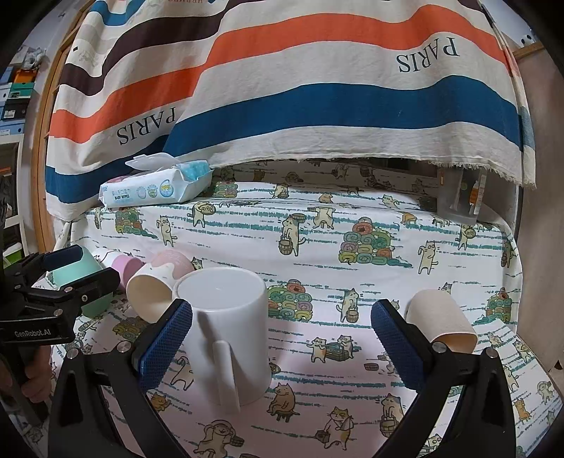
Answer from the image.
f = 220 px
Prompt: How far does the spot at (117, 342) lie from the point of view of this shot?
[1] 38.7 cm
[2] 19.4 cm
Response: [2] 19.4 cm

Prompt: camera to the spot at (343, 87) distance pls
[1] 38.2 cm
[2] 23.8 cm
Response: [2] 23.8 cm

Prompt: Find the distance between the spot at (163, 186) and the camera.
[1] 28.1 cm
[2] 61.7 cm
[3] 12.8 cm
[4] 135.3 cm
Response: [1] 28.1 cm

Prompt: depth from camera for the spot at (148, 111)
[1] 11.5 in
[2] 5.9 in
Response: [1] 11.5 in

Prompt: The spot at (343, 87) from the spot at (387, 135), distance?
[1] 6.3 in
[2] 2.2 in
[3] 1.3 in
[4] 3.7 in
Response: [4] 3.7 in

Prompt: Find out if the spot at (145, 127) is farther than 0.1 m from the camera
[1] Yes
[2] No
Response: [1] Yes

